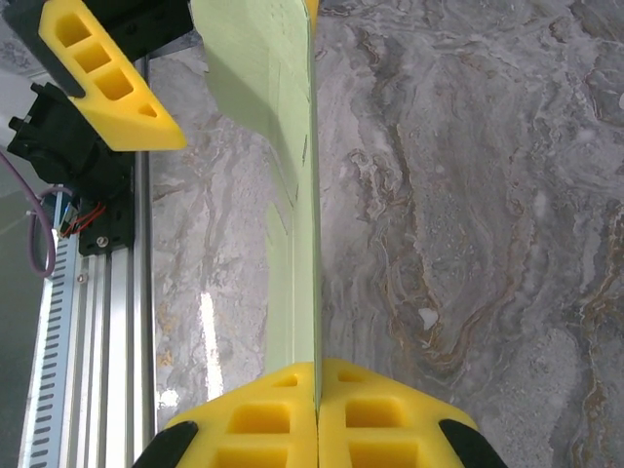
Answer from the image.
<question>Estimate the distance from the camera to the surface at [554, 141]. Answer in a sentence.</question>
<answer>The surface at [554, 141] sits about 44.4 centimeters away.</answer>
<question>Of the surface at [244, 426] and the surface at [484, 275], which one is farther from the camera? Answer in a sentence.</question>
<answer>The more distant is the surface at [484, 275].</answer>
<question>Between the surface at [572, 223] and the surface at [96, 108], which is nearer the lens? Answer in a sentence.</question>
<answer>The surface at [96, 108] sits closer.</answer>
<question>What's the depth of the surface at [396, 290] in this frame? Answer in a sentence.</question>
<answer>I'd estimate 40.0 centimeters.</answer>
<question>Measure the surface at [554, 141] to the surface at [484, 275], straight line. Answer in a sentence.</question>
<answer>That's roughly 19.3 centimeters.</answer>
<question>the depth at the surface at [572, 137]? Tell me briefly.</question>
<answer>44.3 centimeters.</answer>
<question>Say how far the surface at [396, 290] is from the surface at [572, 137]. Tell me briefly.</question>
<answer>Around 28.1 centimeters, point to point.</answer>
